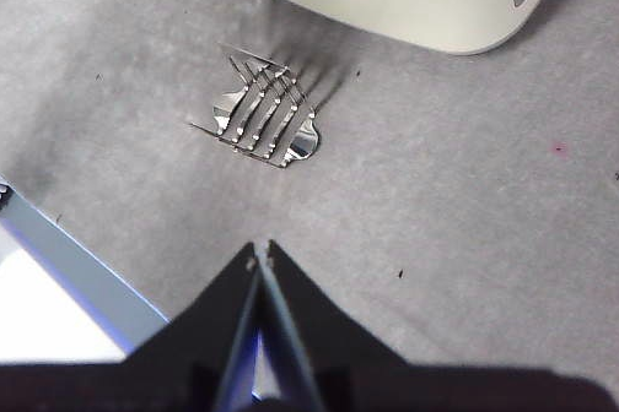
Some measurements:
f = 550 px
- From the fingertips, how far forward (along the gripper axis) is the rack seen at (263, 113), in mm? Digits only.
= 358
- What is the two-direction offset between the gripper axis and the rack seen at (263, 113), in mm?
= 1 right, 74 down
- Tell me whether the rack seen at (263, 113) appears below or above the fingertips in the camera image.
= above
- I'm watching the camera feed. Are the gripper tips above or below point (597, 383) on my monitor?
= above
